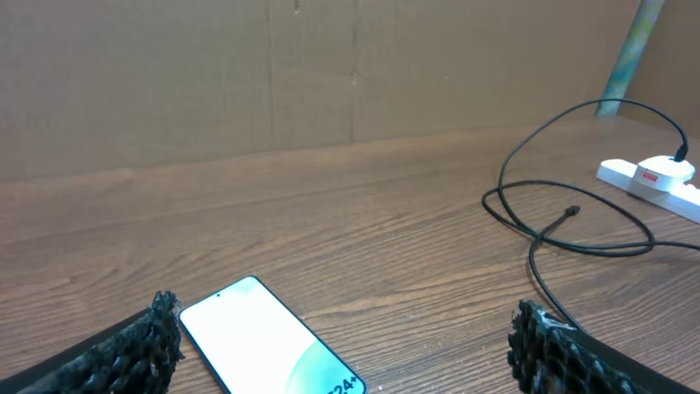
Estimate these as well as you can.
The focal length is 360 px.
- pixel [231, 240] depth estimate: 40.2 cm
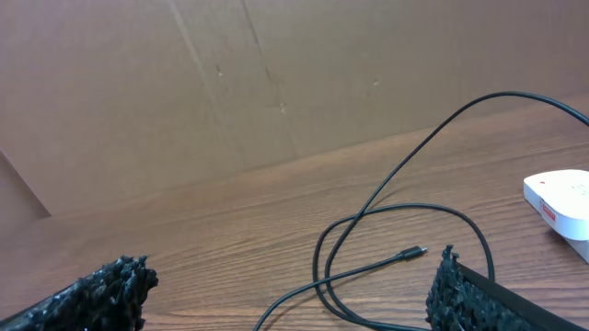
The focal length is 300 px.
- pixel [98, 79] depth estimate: 67.8 cm
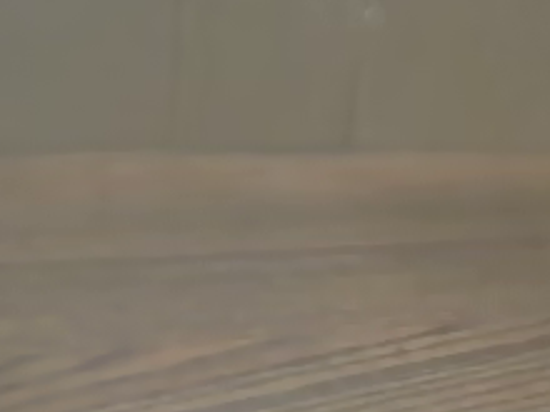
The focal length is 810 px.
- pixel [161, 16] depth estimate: 59.8 cm
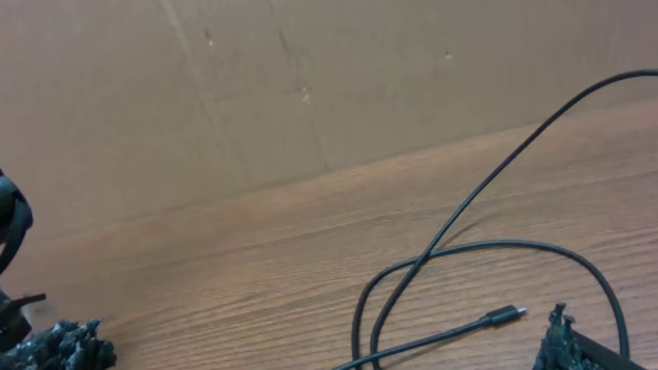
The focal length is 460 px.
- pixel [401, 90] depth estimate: 59.4 cm
